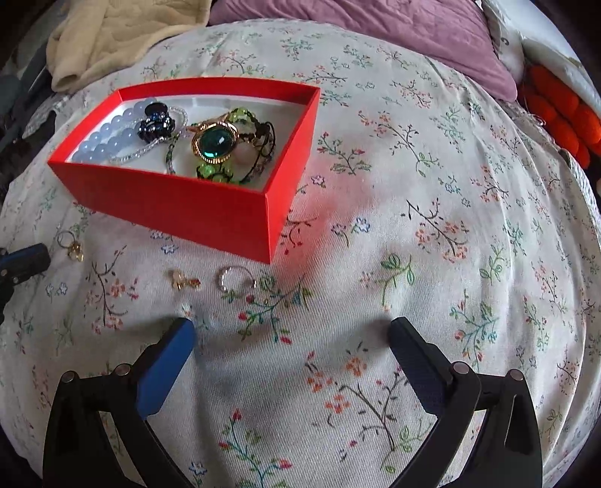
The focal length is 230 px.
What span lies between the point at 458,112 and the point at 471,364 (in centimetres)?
31.7

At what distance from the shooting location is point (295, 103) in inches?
5.17

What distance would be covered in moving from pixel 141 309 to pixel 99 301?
3.9 cm

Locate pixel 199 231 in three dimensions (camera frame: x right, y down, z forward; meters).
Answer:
(-0.051, -0.012, 0.118)

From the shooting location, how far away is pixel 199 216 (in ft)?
0.34

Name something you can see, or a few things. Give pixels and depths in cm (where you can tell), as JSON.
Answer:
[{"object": "red box", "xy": [209, 214], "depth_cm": 9.9}, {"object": "purple pillow", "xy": [375, 30]}, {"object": "gold ring", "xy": [73, 245]}, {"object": "floral sheet", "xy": [432, 244], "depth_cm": 13.9}, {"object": "silver ring", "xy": [235, 282]}, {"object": "beige blanket", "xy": [123, 33]}]

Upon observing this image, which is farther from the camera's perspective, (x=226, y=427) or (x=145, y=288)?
(x=145, y=288)

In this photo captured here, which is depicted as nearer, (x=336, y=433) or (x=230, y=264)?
(x=336, y=433)

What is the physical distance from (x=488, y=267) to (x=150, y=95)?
31.7 centimetres

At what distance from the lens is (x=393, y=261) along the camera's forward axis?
132 millimetres

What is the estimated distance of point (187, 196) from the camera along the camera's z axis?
0.09 metres

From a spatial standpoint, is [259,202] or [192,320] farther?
[192,320]

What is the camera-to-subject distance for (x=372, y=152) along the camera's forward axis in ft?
0.57

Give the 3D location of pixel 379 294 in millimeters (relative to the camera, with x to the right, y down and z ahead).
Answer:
(48, 23, 122)

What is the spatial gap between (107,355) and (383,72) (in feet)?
1.38

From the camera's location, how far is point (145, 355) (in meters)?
0.07

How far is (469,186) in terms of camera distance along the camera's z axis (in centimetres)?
17.0

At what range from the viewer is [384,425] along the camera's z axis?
9.2cm
